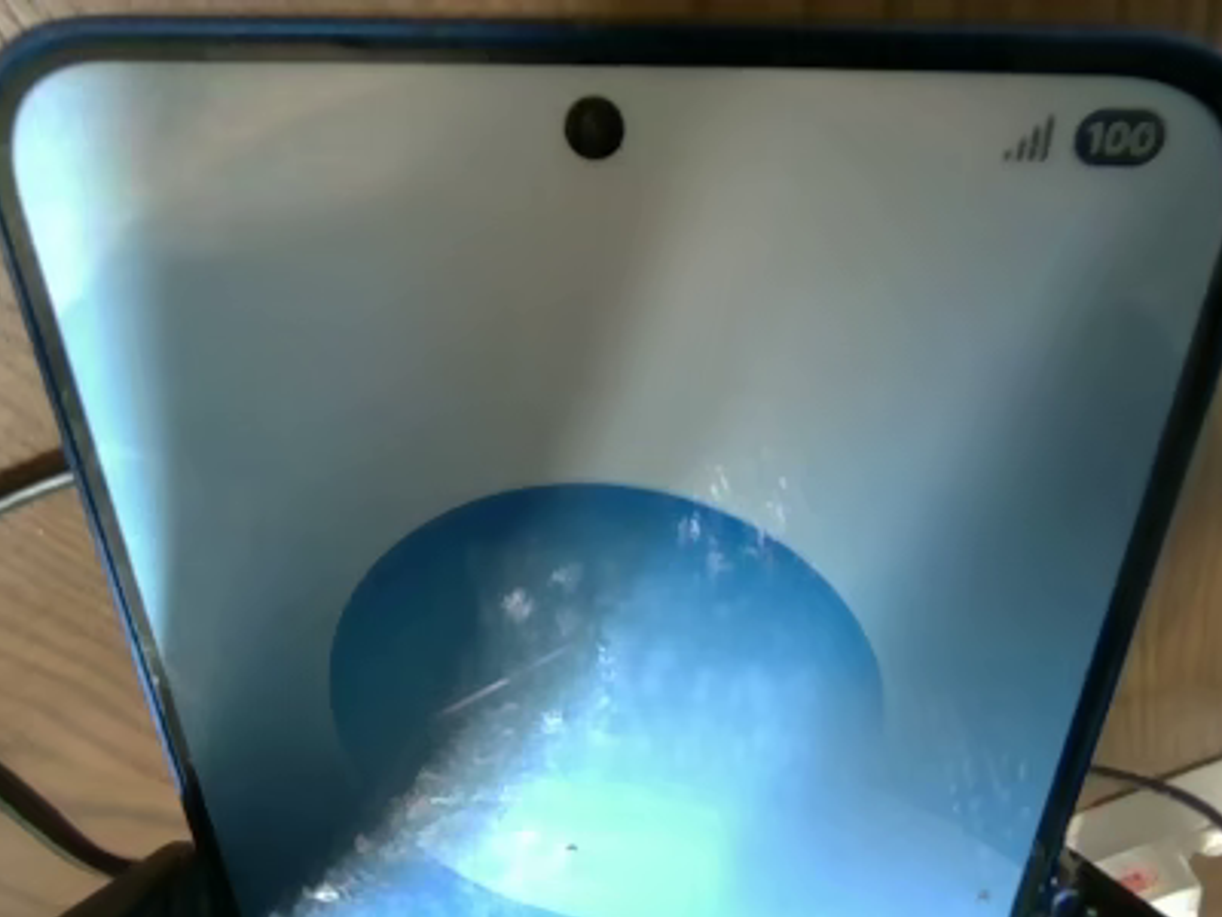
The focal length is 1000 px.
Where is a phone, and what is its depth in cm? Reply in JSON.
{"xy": [630, 356], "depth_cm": 6.3}
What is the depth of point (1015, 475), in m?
0.065
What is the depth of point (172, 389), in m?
0.066
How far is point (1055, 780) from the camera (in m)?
0.077
